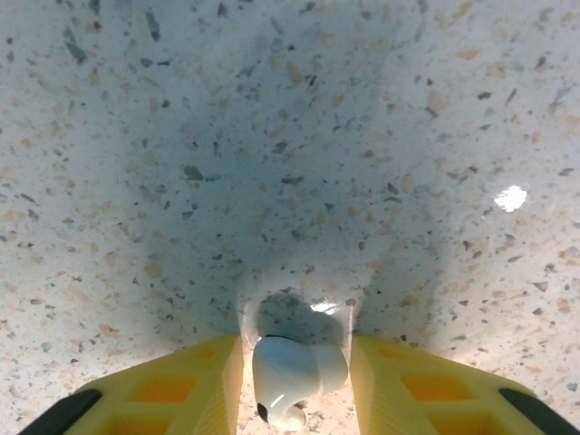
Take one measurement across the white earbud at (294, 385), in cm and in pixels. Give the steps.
Actual span ~ 2.0 cm
Opposite edges: (254, 379), (332, 391)
Apparent span = sqrt((332 - 254)**2 + (391 - 379)**2) = 79 px
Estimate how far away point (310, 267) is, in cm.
8.3
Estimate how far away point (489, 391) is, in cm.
6.2
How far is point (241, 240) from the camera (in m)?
0.081
